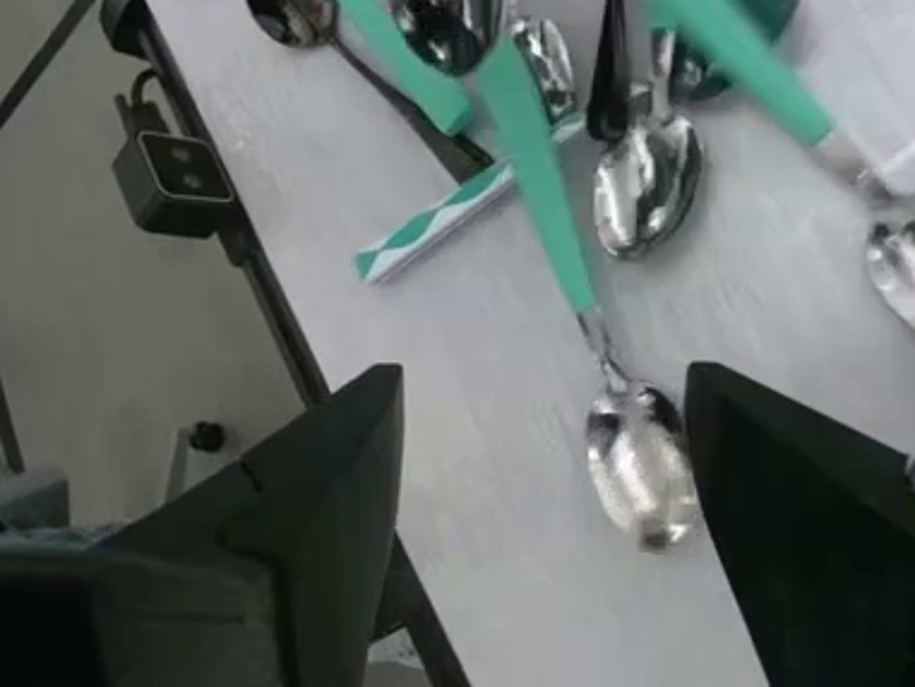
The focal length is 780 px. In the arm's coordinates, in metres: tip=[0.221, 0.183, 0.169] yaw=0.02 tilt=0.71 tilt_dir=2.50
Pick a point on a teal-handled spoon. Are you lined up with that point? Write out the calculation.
Teal-handled spoon: at (644, 457)
Where the gripper would land if it went straight down: (800, 339)
Error right in the picture ≈ -0.047 m
Error up in the picture ≈ -0.040 m
Picture right, in the arm's axes = (cos(yaw), sin(yaw)) = (cos(0.02), sin(0.02)) = (1.000, 0.020)
Picture up, in the arm's axes = (-sin(yaw), cos(yaw)) = (-0.020, 1.000)
Move = error right × picture right + error up × picture up = -0.047 × (1.000, 0.020) + (-0.040) × (-0.020, 1.000) = (-0.046, -0.041) m
Goal = tip + move = (0.221, 0.183) + (-0.046, -0.041) = (0.175, 0.142) m
Distance to move = √((-0.046)² + (-0.041)²) = 0.062 m
Lined up (within 0.02 m)? 0.062 ≥ 0.02, so no
